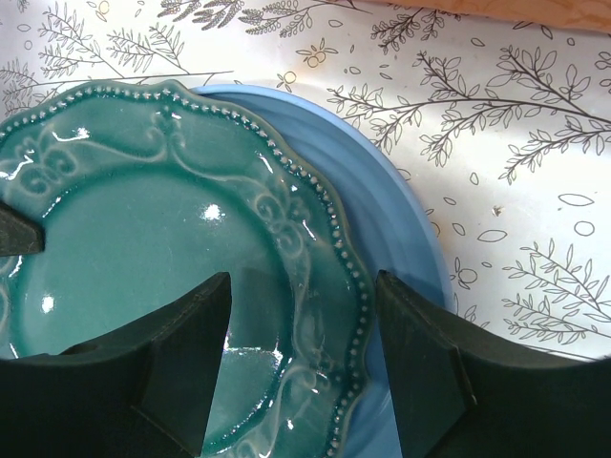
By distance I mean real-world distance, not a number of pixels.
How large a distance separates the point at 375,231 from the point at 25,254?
162 mm

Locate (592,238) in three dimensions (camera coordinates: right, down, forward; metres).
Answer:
(0.107, 0.002, 0.139)

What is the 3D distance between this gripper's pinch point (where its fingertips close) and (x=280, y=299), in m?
0.017

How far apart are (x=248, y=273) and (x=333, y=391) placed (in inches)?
2.37

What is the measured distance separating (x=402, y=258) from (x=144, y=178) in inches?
4.65

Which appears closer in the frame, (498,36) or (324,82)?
(498,36)

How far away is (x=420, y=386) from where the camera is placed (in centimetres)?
9.1

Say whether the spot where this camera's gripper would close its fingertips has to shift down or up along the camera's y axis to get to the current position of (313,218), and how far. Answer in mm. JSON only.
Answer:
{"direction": "up", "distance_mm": 25}

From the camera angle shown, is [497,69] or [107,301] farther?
[107,301]

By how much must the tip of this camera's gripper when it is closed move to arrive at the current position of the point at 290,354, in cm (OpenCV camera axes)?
(-0.5, 3.2, 0.9)

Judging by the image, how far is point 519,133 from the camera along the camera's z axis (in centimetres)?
14.5

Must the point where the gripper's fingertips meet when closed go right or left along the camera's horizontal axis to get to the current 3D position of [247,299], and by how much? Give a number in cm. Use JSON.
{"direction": "left", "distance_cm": 2.4}

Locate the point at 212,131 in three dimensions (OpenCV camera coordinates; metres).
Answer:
(-0.038, -0.041, 0.152)

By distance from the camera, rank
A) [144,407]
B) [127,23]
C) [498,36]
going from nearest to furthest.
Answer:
[144,407], [498,36], [127,23]

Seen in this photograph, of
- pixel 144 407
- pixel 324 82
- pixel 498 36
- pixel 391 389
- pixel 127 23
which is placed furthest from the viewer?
pixel 127 23

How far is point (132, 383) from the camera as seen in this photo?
0.067 m

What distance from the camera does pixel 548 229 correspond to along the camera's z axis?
14.3 centimetres

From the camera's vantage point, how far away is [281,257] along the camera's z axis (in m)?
0.157

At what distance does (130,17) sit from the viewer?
20.2 centimetres

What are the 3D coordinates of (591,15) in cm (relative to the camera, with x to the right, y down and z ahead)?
(10.2, -7.8, 13.3)

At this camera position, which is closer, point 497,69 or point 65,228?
point 497,69

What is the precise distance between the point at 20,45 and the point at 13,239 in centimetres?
14.1

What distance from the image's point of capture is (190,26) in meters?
0.190

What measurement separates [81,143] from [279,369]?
13.0cm

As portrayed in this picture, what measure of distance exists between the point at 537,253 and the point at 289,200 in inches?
3.90

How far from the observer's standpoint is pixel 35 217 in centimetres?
17.6

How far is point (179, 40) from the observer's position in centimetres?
19.3
